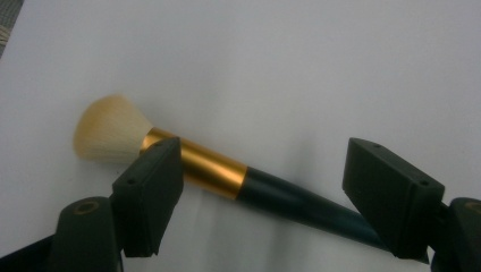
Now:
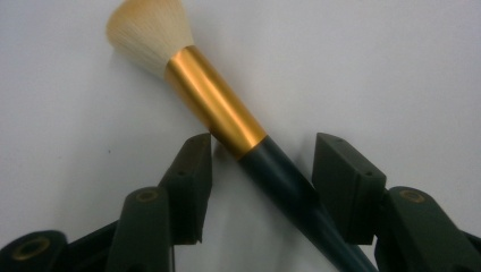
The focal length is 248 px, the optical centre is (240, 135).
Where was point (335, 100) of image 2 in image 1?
[317, 120]
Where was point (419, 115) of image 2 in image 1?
[387, 131]
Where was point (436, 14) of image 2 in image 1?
[394, 48]
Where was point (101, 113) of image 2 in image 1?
hidden
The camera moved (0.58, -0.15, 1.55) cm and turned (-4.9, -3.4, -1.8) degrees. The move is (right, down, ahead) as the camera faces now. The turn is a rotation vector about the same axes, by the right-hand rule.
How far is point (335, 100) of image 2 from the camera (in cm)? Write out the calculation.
Same point in image 1: (317, 120)
Lens distortion: small
Corrected for the turn = (317, 120) rotated by (4.9, 3.4, 1.8) degrees = (335, 101)
Disparity in y = 101 - 100 = 1 px, too small to triangulate
Estimated depth: about 12.1 cm
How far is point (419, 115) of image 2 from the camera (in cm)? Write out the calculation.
Same point in image 1: (387, 131)
Lens distortion: small
Corrected for the turn = (387, 131) rotated by (4.9, 3.4, 1.8) degrees = (409, 114)
Disparity in x = 409 - 419 = -10 px
Pixels from centre = 409 - 240 = 169 px
Depth = (focal length * move right - pixels from centre * move ahead) / disparity = (248 * 0.58 - 169 * 1.55) / (-10) = (143.84 - 261.95) / (-10) = -118.11 / (-10) = 11.8 cm
